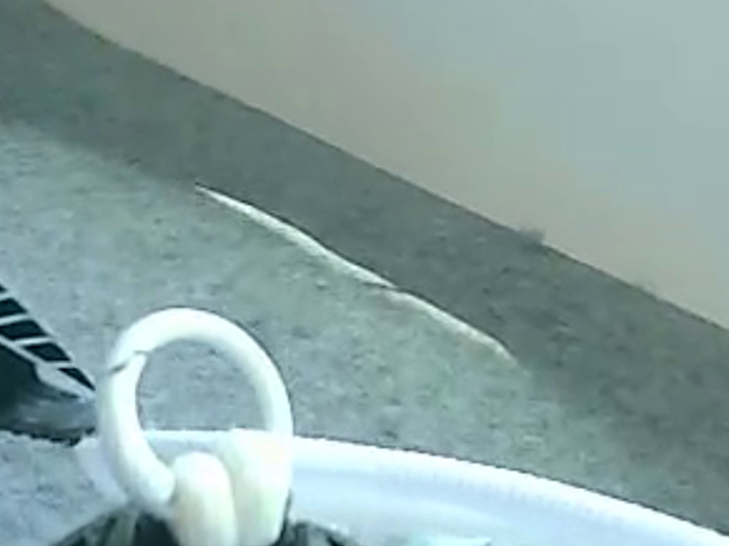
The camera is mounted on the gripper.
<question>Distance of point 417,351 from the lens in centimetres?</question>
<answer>45.4cm</answer>
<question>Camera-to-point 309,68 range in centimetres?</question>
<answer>61.7cm</answer>
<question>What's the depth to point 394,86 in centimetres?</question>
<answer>58.6cm</answer>
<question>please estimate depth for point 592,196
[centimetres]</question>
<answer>53.9cm</answer>
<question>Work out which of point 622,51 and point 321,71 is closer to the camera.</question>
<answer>point 622,51</answer>
